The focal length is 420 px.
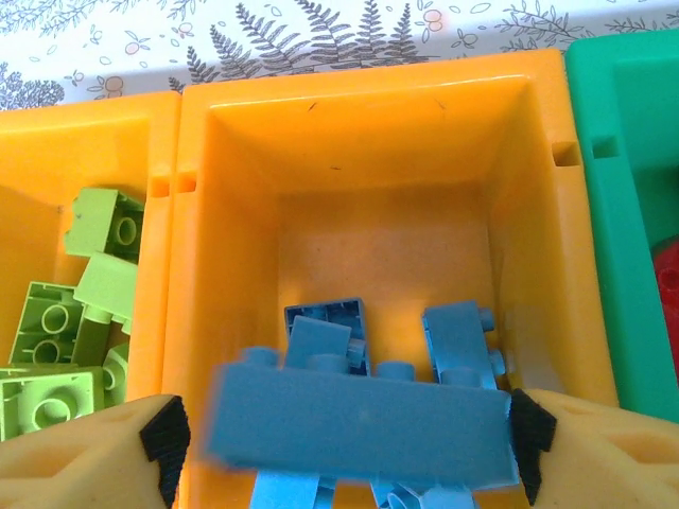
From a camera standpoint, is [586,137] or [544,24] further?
[544,24]

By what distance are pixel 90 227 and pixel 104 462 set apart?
14.6 cm

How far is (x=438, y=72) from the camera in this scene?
0.126 metres

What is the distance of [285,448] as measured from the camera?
9.2 centimetres

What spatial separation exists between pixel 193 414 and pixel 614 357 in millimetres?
113

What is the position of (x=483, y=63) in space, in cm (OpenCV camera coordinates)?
(4.3, -5.8, 12.4)

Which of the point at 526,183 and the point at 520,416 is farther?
the point at 526,183

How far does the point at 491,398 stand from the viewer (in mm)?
95

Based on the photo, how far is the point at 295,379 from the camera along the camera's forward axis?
0.323 feet

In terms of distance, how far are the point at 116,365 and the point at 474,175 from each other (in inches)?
6.73

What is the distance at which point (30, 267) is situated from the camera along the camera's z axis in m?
0.198

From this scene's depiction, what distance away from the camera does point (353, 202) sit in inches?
7.81

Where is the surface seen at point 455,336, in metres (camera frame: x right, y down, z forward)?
(0.041, 0.030, 0.150)

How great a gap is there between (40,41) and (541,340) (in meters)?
0.318

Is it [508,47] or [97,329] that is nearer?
[97,329]

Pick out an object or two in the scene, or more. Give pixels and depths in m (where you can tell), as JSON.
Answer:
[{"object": "red brick", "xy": [667, 276]}, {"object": "green bin", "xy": [626, 159], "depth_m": 0.111}, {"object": "long blue brick", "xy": [361, 419], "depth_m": 0.094}]

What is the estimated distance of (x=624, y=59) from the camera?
0.117 metres

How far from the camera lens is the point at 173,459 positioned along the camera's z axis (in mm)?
87
